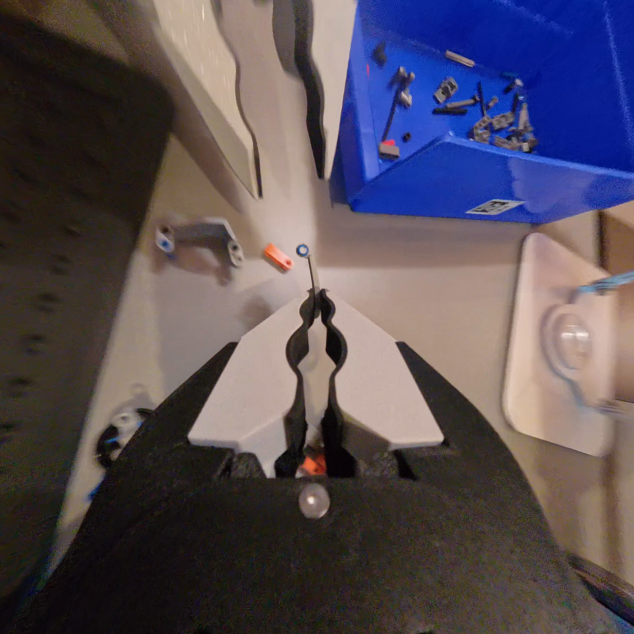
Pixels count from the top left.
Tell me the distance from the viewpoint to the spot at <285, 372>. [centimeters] 8.2
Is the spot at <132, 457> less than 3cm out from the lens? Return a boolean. false
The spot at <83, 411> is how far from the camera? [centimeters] 14.7
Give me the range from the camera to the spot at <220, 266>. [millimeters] 189
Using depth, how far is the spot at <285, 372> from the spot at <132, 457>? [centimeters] 4.1
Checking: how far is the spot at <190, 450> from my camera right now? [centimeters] 6.1
